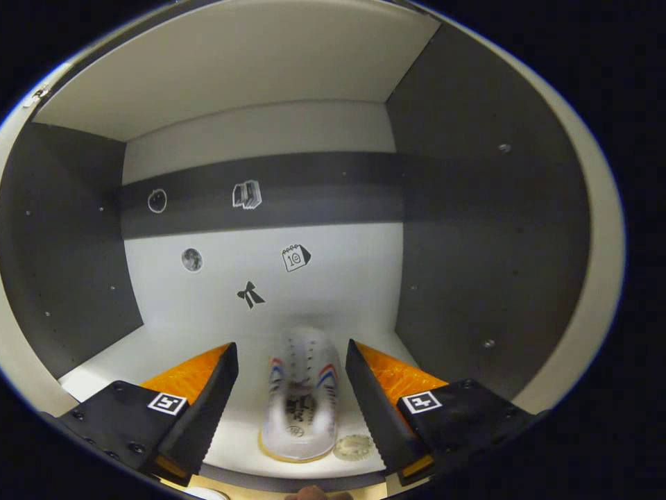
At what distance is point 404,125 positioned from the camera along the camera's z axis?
25.2 centimetres

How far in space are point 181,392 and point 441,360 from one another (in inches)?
9.48

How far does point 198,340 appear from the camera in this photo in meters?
0.287

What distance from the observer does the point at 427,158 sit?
220 mm

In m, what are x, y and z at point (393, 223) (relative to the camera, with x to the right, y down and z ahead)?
(0.091, -0.044, 0.320)

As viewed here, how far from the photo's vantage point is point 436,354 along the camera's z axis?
0.689 ft

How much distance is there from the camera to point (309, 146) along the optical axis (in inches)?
11.37

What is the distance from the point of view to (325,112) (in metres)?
0.283

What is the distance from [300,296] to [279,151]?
0.244 m

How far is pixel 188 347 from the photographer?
0.865ft

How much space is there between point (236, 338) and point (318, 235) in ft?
0.760

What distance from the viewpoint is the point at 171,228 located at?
0.279m

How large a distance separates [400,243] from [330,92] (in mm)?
282

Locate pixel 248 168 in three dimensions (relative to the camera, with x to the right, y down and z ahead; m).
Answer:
(-0.118, -0.136, 0.282)

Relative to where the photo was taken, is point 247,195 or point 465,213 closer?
point 465,213

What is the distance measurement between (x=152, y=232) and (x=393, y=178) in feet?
1.308

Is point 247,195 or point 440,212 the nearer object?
point 440,212

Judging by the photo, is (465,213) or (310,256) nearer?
(465,213)

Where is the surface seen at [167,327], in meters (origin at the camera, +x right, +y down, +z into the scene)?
(-0.301, 0.167, 0.303)

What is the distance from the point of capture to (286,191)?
0.967ft

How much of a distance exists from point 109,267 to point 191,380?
13.52 inches
